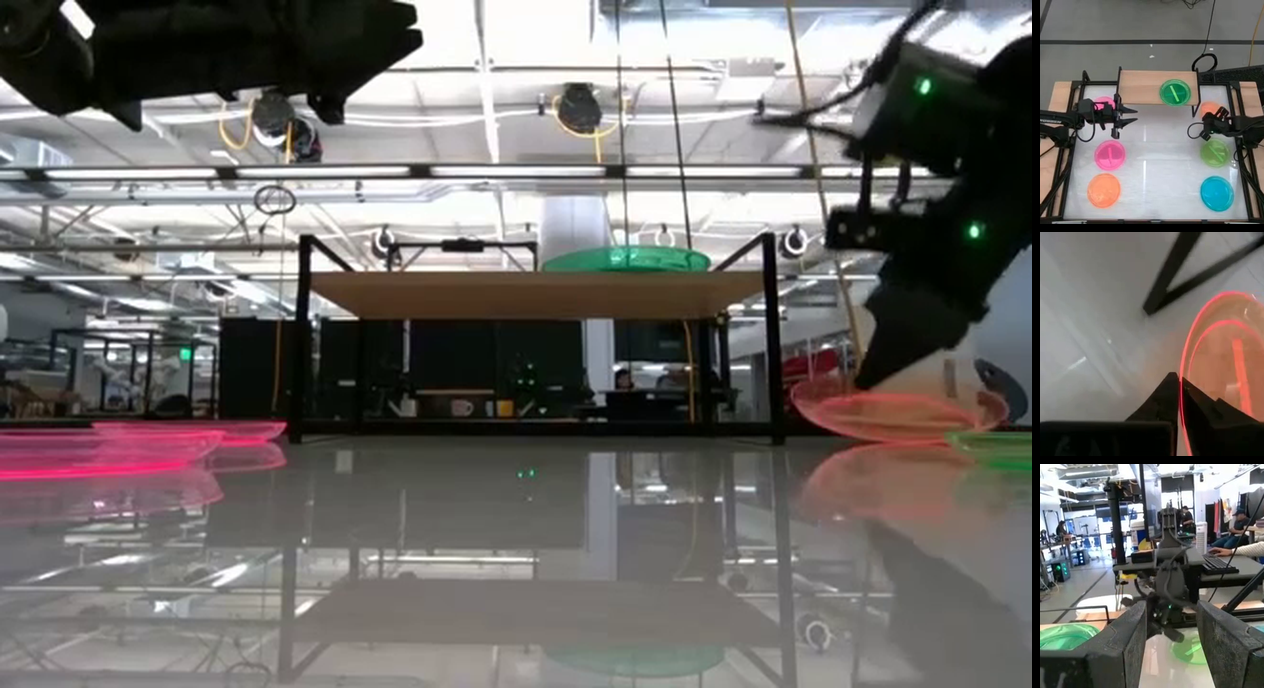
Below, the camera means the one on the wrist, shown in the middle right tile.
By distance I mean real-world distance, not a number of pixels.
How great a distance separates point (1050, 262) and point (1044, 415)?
112 millimetres

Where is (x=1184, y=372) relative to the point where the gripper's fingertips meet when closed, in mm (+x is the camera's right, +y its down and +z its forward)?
(12, 2, 41)

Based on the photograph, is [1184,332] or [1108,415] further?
[1184,332]

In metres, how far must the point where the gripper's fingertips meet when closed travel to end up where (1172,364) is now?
0.050

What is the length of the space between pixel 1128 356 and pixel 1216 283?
0.384 feet

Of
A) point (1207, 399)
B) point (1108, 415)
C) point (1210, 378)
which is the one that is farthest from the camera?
point (1210, 378)

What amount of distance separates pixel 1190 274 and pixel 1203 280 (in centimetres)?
1.4

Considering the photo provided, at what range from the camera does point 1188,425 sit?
0.083 meters

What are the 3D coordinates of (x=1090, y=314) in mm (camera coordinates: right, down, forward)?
(-46, -22, 152)

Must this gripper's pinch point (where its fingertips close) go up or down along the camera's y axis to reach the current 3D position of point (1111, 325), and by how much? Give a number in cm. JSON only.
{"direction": "up", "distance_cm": 3.3}

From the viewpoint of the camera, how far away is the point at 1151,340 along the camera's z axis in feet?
0.524

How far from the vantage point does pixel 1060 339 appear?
0.140 m

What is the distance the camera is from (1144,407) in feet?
0.224

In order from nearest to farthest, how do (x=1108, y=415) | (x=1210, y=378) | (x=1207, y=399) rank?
(x=1207, y=399), (x=1108, y=415), (x=1210, y=378)

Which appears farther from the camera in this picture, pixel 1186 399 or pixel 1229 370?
pixel 1229 370

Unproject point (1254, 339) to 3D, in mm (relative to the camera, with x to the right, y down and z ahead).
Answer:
(93, -4, 181)

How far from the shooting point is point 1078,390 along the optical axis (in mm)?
133

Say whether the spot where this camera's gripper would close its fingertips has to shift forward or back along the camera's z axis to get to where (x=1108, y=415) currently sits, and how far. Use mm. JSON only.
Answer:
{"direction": "forward", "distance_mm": 25}

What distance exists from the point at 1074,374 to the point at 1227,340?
12.4 cm

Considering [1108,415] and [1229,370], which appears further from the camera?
[1229,370]

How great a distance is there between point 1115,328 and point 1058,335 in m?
0.040

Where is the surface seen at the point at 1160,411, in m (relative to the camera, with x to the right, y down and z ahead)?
(0.003, 0.022, 0.065)

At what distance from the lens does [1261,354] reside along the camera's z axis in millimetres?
179

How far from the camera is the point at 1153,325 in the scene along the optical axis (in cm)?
16.4

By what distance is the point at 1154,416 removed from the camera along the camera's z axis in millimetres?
61

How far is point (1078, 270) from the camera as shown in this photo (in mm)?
160

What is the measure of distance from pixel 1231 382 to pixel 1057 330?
0.138 meters
